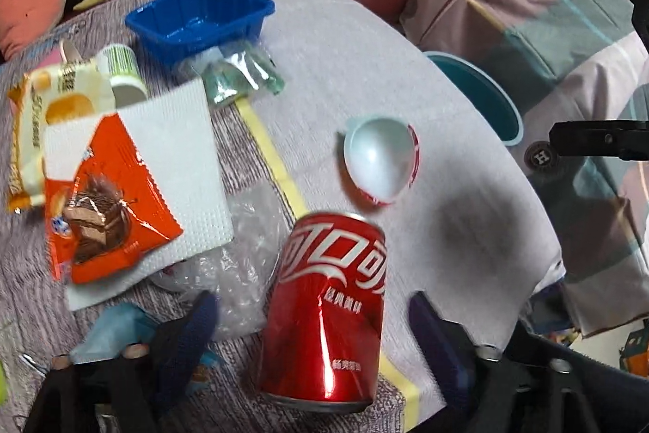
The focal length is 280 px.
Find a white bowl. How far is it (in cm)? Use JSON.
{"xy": [381, 162], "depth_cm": 21.4}
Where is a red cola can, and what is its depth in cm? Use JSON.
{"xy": [326, 314], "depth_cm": 11.2}
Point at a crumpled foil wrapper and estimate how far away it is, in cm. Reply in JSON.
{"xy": [240, 78], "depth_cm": 21.1}
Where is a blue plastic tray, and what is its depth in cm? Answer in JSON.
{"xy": [201, 25], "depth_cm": 27.8}
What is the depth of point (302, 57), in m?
0.26
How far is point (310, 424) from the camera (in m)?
0.12
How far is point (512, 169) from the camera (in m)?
0.25
